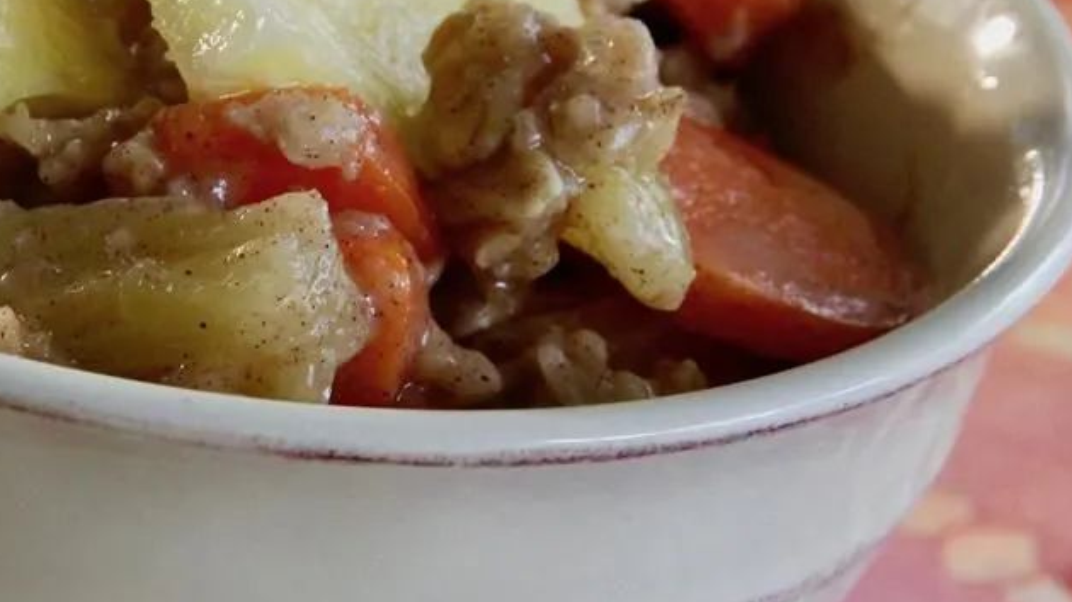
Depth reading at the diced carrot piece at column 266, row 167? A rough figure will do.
Roughly 25 cm from the viewpoint.

